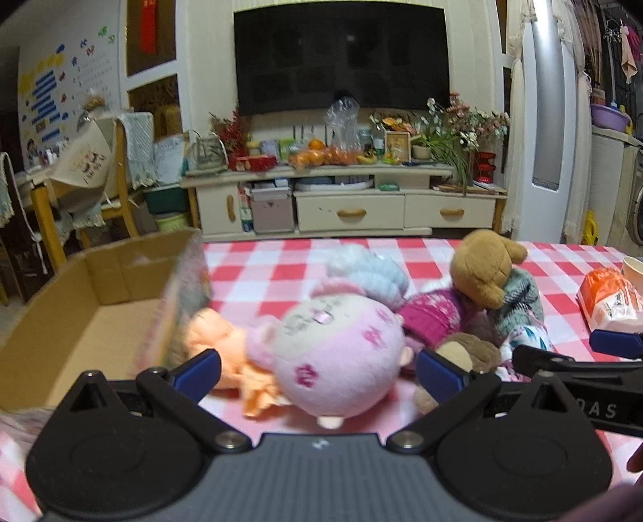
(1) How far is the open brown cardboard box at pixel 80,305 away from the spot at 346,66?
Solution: 58.1 inches
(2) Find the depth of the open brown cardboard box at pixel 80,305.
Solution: 12.4 inches
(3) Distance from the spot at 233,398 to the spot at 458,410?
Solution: 8.9 inches
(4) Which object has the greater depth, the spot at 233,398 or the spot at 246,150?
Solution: the spot at 246,150
